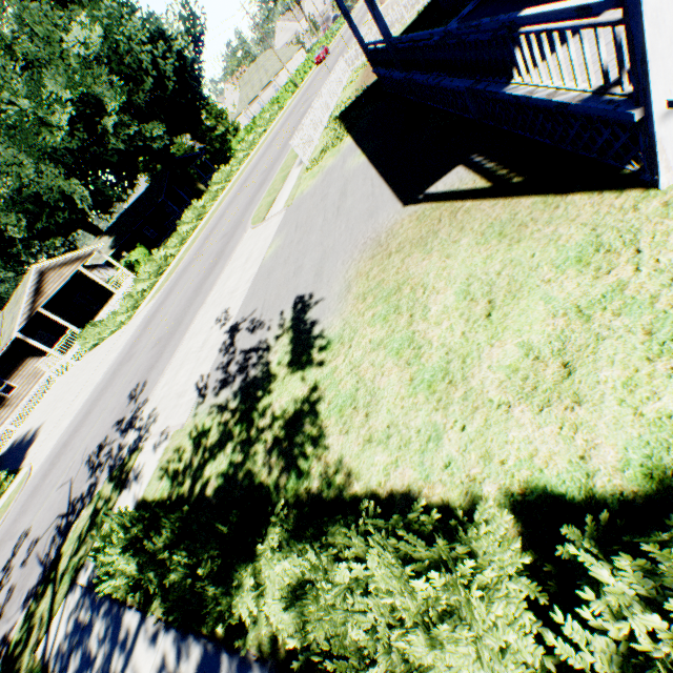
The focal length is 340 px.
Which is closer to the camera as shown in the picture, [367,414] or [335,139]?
[367,414]

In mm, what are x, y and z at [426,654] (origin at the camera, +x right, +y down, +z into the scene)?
(656, 2321, 2455)

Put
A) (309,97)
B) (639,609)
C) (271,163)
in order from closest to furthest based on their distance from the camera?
(639,609), (271,163), (309,97)

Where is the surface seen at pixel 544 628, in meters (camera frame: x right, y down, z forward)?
(1.47, 2.07, 2.39)

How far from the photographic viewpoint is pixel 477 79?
6660mm

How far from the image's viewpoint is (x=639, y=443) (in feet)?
9.12

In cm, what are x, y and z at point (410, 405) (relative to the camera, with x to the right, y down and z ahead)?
(98, 91, 445)

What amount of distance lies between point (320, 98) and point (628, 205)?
2117cm

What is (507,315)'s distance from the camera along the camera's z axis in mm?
4312

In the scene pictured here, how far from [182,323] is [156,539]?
10.7 metres

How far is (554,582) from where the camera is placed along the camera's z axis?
243 centimetres

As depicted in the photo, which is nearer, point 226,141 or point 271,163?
point 271,163

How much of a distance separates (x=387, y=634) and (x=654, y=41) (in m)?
5.58

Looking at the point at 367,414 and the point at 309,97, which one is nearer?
the point at 367,414

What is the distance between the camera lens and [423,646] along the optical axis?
236 cm

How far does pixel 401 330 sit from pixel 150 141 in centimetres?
3383

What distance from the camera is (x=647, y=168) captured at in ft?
13.1

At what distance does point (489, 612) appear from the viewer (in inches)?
88.0

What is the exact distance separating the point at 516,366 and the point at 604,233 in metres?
2.03

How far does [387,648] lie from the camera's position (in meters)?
2.53

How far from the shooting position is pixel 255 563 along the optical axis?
3941 mm

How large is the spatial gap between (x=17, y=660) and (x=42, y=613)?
738mm

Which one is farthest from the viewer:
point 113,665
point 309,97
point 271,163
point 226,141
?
point 226,141
